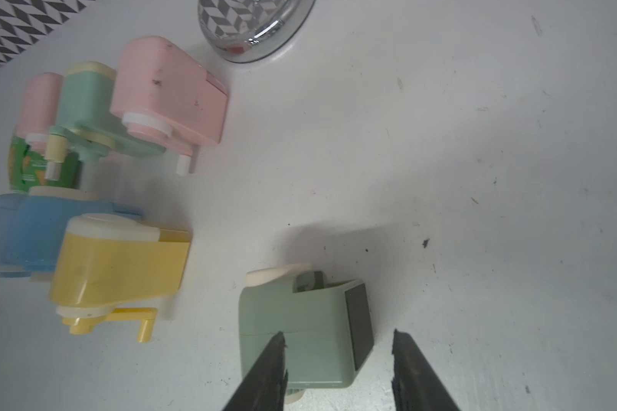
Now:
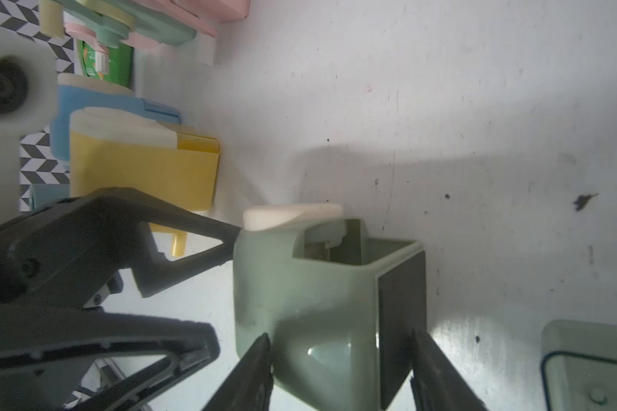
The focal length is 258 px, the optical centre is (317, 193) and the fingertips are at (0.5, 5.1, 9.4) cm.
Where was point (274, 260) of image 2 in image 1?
[279, 298]
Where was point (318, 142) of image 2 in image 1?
[282, 226]
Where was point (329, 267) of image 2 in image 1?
[318, 291]
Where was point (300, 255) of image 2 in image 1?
[296, 291]
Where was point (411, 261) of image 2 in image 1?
[359, 287]
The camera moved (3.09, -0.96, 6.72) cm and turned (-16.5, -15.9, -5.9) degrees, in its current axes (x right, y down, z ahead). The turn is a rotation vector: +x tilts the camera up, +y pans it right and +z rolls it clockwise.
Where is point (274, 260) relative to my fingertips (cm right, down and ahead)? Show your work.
In image 1: (279, 298)
Lens distortion: small
With the camera's turn undone = (279, 298) rotated by (16.5, 15.9, 5.9) degrees = (345, 217)
Parallax in x = 345 - 274 = 71 px
Pixels from centre = 345 - 317 = 28 px
Depth = (focal length · move right - pixels from centre · move ahead) / parallax = (258 · 3.09 - 28 · 6.72) / 71 = (797.22 - 188.16) / 71 = 609.06 / 71 = 8.6 cm
Right of the camera = (x - centre x) · depth / focal length = (274 - 317) · 8.6 / 258 = -1.4 cm
Down from the camera = (y - centre y) · depth / focal length = (260 - 193) · 8.6 / 258 = 2.2 cm
From the fingertips = (right, down, depth) - fingertips = (-1.4, 2.2, 8.6) - (0.5, 5.1, 9.4) = (-1.9, -2.9, -0.8) cm
Between the fingers? no
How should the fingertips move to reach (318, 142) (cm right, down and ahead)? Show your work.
In image 1: (282, 226)
Lens distortion: small
With the camera's turn undone = (282, 226) rotated by (16.5, 15.9, 5.9) degrees = (355, 151)
Parallax in x = 355 - 318 = 37 px
Pixels from centre = 355 - 317 = 38 px
Depth = (focal length · move right - pixels from centre · move ahead) / parallax = (258 · 3.09 - 38 · 6.72) / 37 = (797.22 - 255.36) / 37 = 541.86 / 37 = 14.6 cm
Right of the camera ≈ 0.1 cm
Down from the camera ≈ -2.7 cm
From the fingertips = (right, down, depth) - fingertips = (0.1, -2.7, 14.6) - (0.5, 5.1, 9.4) = (-0.4, -7.8, 5.2) cm
Between the fingers? no
